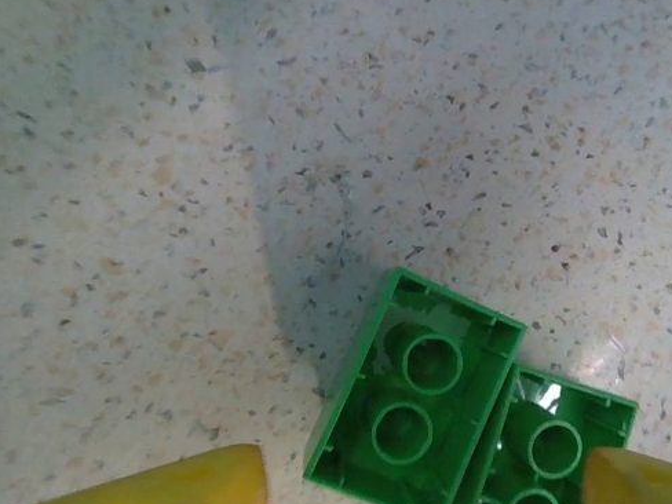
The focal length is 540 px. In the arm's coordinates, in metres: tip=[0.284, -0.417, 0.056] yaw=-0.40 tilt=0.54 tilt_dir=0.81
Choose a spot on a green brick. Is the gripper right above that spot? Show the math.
Green brick: at (398, 430)
Going straight down, the gripper lands at: (402, 443)
Offset right in the image ≈ -0.001 m
Offset up in the image ≈ 0.002 m
Image right, in the arm's axes = (cos(yaw), sin(yaw)) = (cos(-0.40), sin(-0.40)) = (0.921, -0.389)
Image up, in the arm's axes = (-sin(yaw), cos(yaw)) = (0.389, 0.921)
Move = offset right · image right + offset up · image up = -0.001 · (0.921, -0.389) + 0.002 · (0.389, 0.921) = (0.000, 0.002) m
New position = tip + move = (0.284, -0.417) + (0.000, 0.002) = (0.284, -0.415) m
Length of the move = √(0.000² + 0.002²) = 0.002 m
Lined up (within 0.02 m)? 0.002 < 0.02, so yes
